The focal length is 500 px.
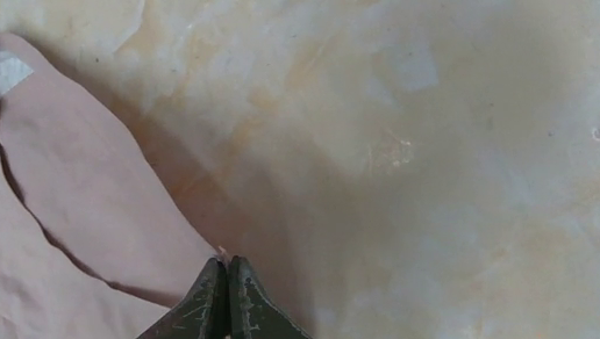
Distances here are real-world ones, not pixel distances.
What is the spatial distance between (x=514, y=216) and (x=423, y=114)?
3.8 cm

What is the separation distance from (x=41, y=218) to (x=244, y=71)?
122mm

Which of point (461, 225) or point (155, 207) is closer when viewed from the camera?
point (461, 225)

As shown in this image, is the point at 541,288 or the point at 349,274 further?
the point at 349,274

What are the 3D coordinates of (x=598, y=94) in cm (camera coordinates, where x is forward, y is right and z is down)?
(13.6, 7.5, -1.9)

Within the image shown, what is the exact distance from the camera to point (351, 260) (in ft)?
0.552

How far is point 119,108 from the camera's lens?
0.197 meters

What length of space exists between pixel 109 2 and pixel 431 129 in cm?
13.0

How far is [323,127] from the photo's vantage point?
166mm

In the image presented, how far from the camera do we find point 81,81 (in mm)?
203

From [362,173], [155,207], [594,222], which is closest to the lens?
[594,222]

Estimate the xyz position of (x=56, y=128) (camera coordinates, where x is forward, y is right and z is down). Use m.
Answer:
(0.206, -0.104, -0.018)

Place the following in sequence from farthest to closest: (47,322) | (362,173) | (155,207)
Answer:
(47,322), (155,207), (362,173)

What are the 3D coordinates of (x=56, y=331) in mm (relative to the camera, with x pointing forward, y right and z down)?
(224, -116, 77)

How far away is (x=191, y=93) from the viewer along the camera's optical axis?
183 millimetres

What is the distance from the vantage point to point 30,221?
21.9cm

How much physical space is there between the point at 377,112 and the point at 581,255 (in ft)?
0.224

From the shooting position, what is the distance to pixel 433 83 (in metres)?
0.151

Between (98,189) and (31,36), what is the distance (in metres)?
0.075

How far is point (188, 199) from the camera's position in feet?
0.625

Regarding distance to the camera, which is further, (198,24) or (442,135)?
(198,24)

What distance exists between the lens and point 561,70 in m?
0.139

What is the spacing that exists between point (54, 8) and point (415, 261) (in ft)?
0.573
